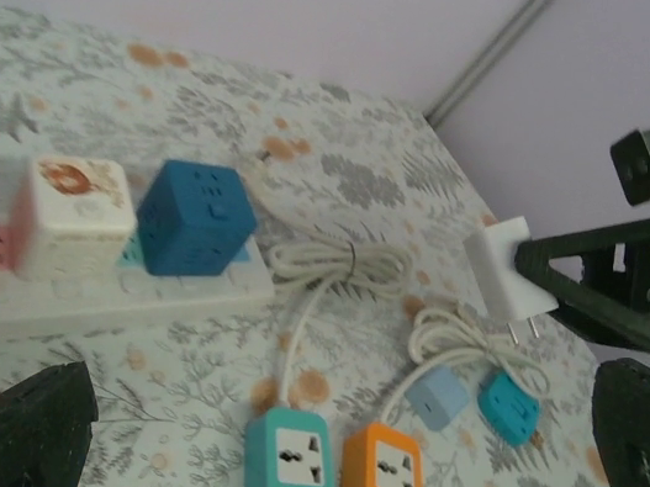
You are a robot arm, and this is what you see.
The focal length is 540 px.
Measured from the fingertips, the light blue plug near (439, 397) is 0.395 m away.
